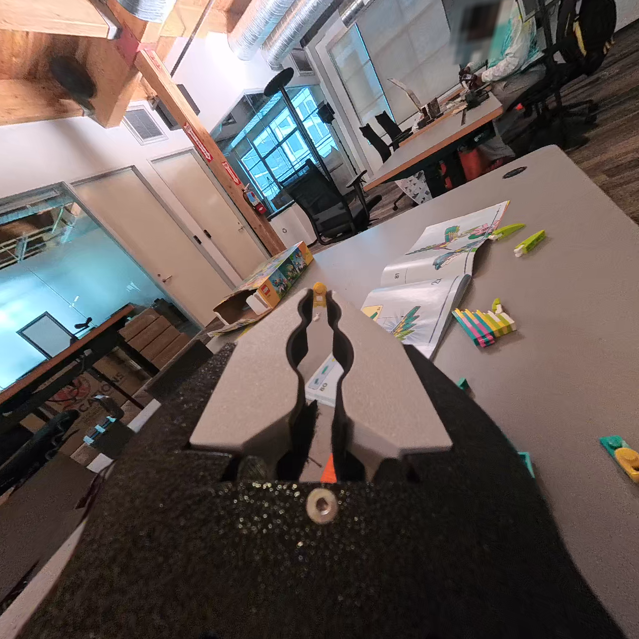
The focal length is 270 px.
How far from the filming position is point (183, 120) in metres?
3.17

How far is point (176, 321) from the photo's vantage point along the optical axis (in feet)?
13.10

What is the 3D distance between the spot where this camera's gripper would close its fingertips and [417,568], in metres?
0.12

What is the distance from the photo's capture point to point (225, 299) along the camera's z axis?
0.69 m

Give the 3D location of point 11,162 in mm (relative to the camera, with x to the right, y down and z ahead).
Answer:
(-3328, -1697, 2893)

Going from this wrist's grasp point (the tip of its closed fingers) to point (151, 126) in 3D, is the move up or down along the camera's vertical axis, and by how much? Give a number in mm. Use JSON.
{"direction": "up", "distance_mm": 2964}

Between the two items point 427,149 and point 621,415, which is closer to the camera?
point 621,415

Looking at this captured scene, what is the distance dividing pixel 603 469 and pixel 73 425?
412.0cm

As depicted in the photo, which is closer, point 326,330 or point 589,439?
point 589,439

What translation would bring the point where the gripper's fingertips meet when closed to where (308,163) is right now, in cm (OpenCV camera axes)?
(-8.0, -110.2, 176.4)

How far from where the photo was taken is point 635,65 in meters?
2.75

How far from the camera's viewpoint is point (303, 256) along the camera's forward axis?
0.76 metres

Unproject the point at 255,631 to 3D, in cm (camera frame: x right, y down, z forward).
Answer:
(-0.9, 4.3, 3.7)

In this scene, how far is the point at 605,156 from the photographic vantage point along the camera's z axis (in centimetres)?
172.3

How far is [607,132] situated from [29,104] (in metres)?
5.60

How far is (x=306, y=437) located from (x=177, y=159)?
555.6 centimetres

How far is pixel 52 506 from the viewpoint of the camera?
405mm

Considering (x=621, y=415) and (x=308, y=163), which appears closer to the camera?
(x=621, y=415)

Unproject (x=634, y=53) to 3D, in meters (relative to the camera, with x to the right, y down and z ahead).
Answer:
(3.639, -3.081, 3.101)

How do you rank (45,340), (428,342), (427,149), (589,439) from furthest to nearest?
(45,340), (427,149), (428,342), (589,439)

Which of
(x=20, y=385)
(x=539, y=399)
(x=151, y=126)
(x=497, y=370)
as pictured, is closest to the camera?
(x=539, y=399)

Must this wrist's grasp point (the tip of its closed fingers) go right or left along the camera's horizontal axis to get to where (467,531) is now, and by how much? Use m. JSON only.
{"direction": "right", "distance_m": 0.026}

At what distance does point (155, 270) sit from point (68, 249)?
923mm

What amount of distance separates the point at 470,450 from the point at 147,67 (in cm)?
443.8

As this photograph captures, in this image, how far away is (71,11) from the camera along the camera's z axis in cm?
243.0

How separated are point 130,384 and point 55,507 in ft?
12.18

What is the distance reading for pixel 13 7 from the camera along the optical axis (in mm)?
2131
